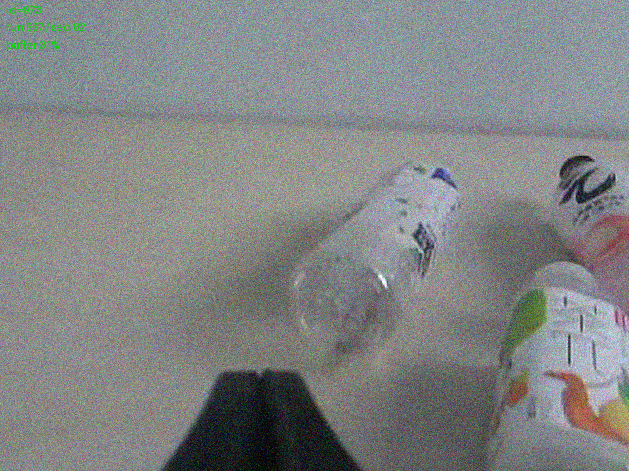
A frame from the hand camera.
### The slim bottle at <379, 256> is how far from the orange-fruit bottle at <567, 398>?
~4.8 inches.

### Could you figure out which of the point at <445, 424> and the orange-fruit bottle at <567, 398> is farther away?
The point at <445, 424>.

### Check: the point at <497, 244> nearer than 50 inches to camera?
Yep.

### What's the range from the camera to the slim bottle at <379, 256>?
~16.1 inches.

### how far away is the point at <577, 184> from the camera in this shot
~22.0 inches.

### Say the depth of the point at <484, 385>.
~16.8 inches.

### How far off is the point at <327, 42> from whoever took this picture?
~26.9 inches.

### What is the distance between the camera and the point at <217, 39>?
~25.8 inches.

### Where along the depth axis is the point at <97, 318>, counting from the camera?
~16.8 inches.

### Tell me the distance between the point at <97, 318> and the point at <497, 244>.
~11.9 inches.

